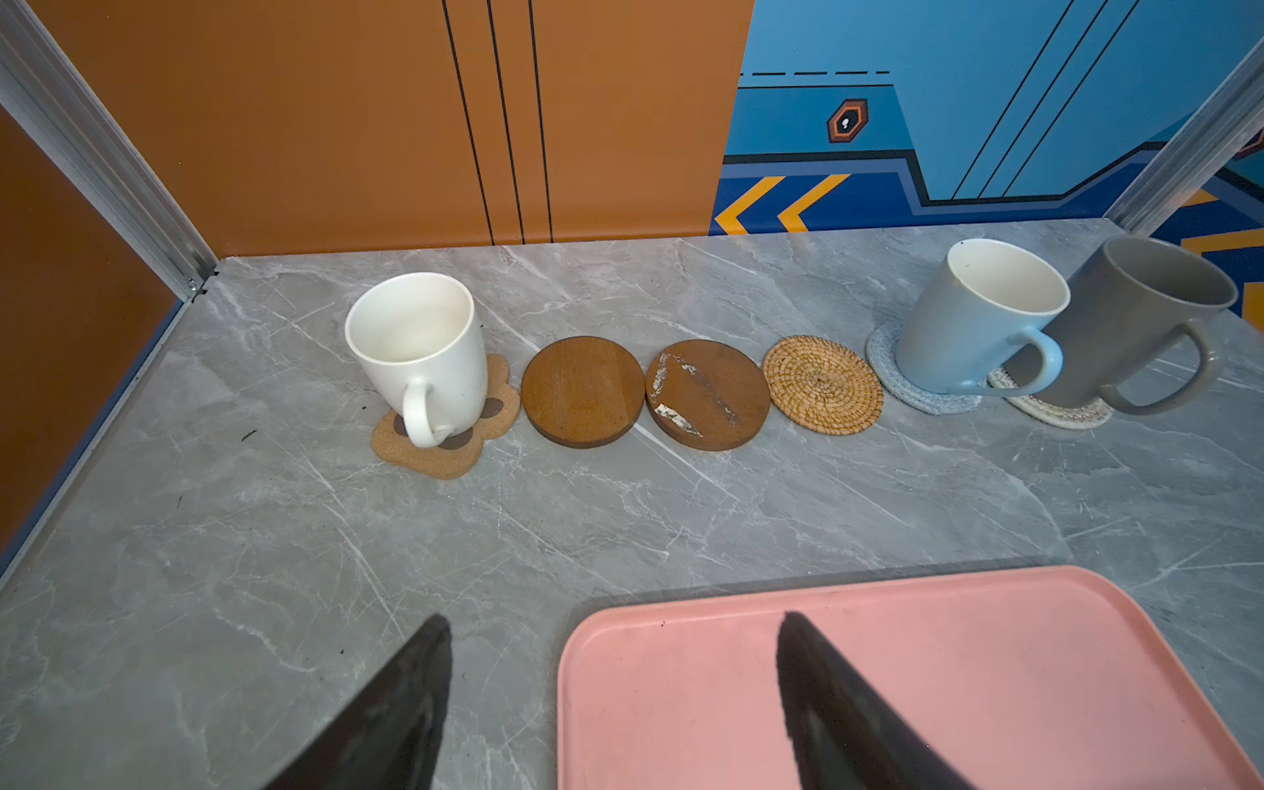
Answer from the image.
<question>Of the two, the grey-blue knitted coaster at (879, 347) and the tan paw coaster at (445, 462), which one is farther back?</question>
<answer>The grey-blue knitted coaster</answer>
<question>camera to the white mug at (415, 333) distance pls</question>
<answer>13.3 inches</answer>
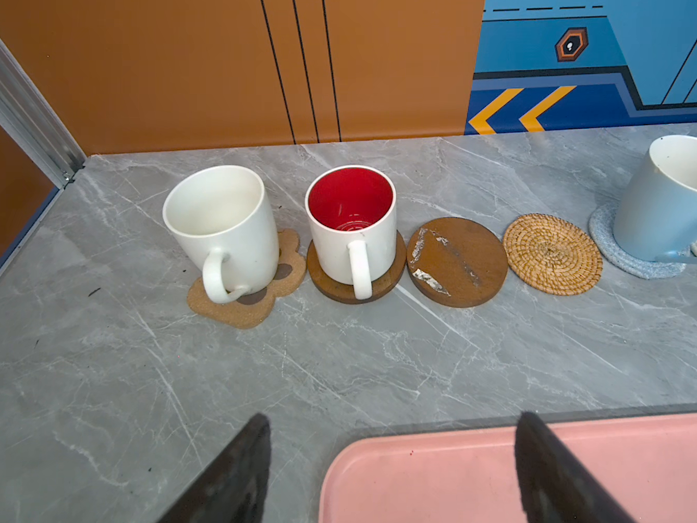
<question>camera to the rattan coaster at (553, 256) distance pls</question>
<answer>15.4 inches</answer>
